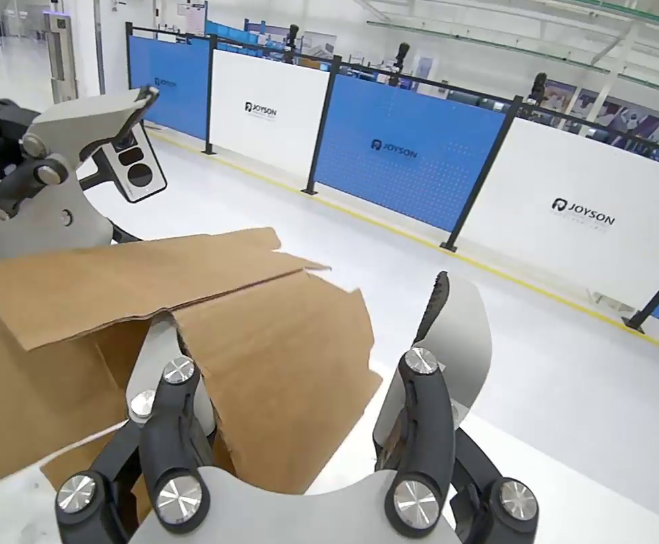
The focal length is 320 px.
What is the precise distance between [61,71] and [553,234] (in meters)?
5.00

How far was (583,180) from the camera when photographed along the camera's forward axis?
2187mm

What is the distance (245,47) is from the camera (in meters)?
3.13

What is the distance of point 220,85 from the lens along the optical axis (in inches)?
130.14

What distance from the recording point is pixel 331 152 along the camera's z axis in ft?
10.16

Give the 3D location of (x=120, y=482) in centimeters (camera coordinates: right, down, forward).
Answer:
(-4.9, 4.9, 6.9)

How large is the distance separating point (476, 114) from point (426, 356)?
2.78 metres

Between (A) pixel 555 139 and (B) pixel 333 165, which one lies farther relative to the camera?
(B) pixel 333 165

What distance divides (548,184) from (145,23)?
4236 mm

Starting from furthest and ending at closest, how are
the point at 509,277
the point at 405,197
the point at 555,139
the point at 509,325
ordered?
the point at 405,197 > the point at 509,277 > the point at 555,139 > the point at 509,325

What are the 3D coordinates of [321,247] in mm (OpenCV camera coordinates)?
(-94, -153, 2276)

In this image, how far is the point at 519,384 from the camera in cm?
153.2

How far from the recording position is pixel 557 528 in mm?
325

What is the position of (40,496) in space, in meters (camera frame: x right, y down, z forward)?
(-0.255, 0.197, 0.251)

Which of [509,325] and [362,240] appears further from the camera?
[362,240]

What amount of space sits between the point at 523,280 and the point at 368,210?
1.41m

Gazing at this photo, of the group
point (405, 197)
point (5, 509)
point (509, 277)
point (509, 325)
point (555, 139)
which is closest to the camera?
point (5, 509)

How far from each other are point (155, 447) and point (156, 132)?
4526 millimetres

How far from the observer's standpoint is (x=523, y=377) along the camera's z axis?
157.8 centimetres

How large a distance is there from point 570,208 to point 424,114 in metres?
1.26

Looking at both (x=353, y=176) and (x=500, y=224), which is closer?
(x=500, y=224)

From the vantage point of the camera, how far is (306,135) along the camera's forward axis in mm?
3167

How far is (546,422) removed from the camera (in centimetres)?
136.2
